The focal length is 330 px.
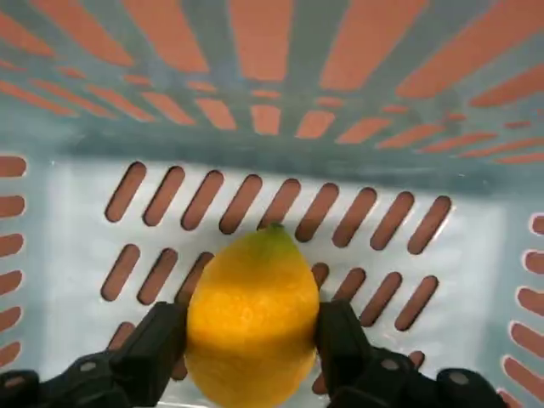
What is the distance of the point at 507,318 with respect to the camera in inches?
6.96

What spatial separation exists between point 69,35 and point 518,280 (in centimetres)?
21.6

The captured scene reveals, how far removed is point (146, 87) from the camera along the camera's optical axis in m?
0.109

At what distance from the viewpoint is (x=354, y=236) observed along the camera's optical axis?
18.9cm

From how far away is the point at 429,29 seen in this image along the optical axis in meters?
0.056

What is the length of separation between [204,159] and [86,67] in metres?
0.092

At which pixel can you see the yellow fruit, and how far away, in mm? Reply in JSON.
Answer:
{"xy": [252, 327], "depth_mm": 115}

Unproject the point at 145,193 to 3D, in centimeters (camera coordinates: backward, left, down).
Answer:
(-18.6, 7.3, -0.8)

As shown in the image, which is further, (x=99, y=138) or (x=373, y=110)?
(x=99, y=138)

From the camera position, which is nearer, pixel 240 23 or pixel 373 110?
pixel 240 23

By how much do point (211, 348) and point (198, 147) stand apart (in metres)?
0.108

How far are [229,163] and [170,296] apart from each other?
0.279 ft

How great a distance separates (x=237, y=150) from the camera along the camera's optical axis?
183mm

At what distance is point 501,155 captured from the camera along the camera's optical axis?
0.478 ft

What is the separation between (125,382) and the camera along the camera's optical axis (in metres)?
0.091

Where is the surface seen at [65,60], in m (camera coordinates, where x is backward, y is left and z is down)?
(-0.091, 0.059, -0.041)

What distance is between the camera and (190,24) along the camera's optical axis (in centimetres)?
6.4
